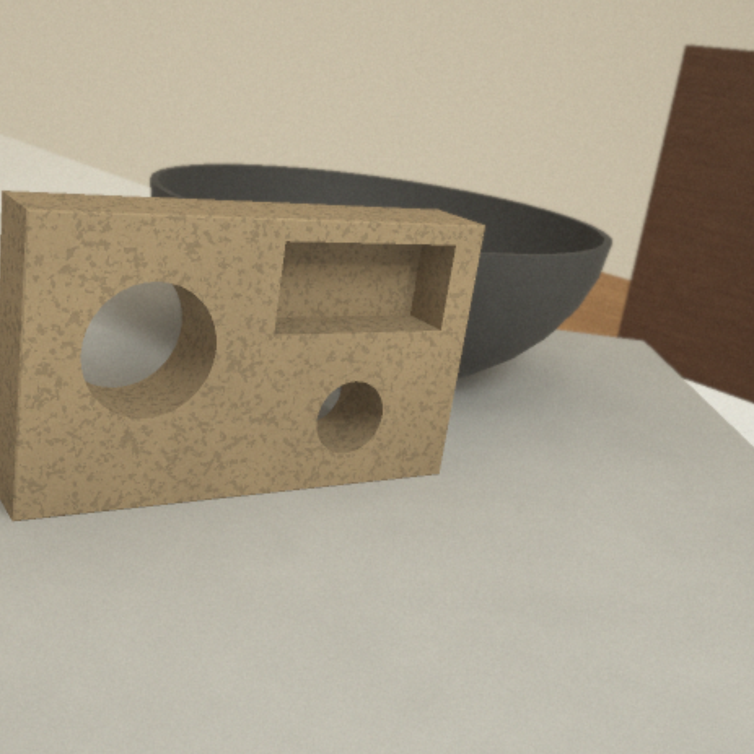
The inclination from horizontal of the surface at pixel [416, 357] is 90 deg.
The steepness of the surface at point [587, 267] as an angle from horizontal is 81 deg.
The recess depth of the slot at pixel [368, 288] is 16 mm.
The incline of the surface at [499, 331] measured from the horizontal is 58 deg.
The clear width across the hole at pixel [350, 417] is 22 mm.
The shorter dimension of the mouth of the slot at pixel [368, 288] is 25 mm.
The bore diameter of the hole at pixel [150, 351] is 35 mm.
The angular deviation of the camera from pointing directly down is 73 deg.
